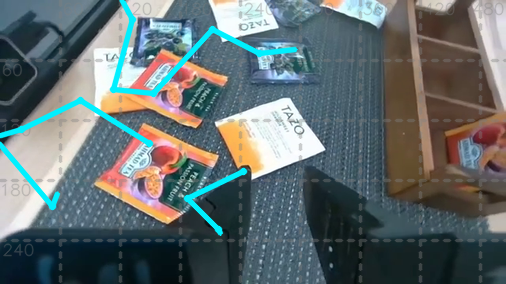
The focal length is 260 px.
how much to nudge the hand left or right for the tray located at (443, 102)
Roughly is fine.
Right 156 millimetres.
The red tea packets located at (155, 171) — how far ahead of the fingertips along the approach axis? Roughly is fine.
Roughly 90 millimetres.
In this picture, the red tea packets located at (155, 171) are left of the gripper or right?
Left.
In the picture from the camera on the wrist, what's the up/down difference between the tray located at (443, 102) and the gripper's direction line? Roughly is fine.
Up 9 millimetres.
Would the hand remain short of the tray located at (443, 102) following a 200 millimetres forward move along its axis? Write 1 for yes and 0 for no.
0
